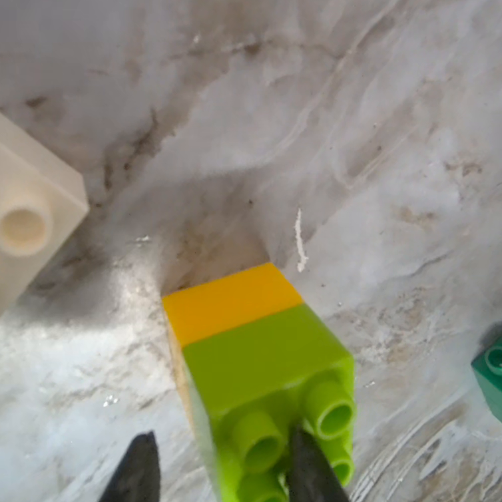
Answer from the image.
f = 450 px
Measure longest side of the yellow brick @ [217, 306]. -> 3.1 cm
